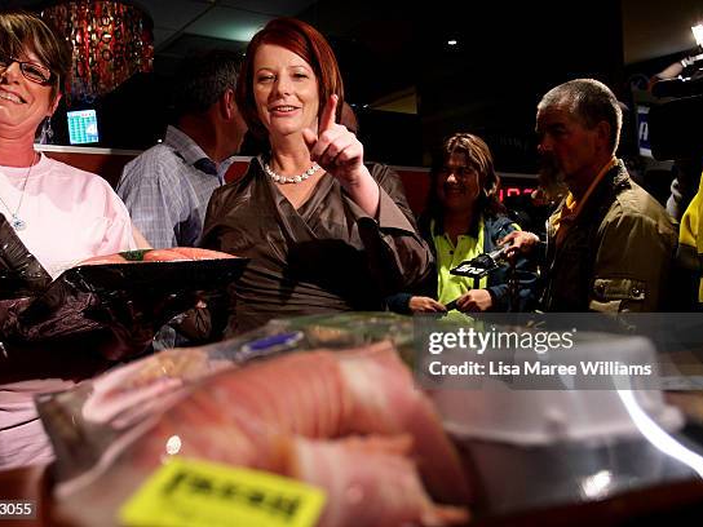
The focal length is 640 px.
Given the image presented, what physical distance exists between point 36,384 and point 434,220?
1617 millimetres

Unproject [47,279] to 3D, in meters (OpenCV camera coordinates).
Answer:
(-0.35, 0.02, 0.73)

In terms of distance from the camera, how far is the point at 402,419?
0.37 m

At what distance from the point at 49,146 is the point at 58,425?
2027mm

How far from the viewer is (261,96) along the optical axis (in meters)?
1.00

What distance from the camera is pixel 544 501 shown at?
312mm

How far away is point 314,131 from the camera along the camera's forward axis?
1.01 m

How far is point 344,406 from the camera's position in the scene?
1.21ft

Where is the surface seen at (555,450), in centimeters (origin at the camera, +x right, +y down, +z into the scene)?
(11, 10, 34)

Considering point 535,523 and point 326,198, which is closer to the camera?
point 535,523

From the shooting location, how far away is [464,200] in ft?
7.64

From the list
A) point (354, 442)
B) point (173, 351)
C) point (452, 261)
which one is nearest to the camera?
point (354, 442)

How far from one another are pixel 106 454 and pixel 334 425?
0.13 m

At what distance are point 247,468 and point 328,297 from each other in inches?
25.8

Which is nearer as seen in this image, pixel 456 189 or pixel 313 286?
pixel 313 286

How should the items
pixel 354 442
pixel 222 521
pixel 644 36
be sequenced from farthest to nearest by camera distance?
pixel 644 36
pixel 354 442
pixel 222 521

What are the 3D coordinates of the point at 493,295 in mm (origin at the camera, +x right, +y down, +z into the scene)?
(440, 98, 1987)

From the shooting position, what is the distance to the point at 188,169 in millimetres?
1956

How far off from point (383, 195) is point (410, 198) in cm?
210

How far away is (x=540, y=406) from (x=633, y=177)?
6.65ft

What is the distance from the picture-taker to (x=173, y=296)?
71 cm

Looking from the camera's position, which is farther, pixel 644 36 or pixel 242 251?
pixel 644 36

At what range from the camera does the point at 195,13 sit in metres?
3.48
